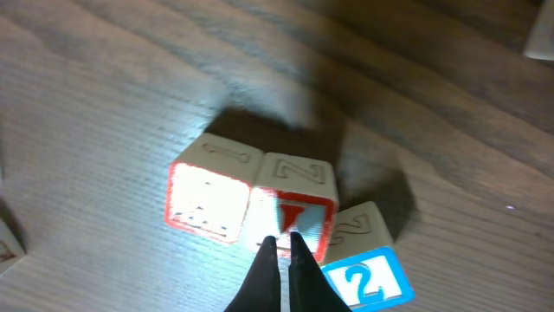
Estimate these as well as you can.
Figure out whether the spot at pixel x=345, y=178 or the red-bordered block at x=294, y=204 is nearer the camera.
red-bordered block at x=294, y=204

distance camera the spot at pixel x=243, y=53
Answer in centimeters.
10.8

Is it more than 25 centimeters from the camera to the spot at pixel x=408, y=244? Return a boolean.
False

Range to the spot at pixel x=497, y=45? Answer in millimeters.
97

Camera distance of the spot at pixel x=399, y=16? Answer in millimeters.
97

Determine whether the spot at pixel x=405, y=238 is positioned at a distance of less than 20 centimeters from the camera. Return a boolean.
True

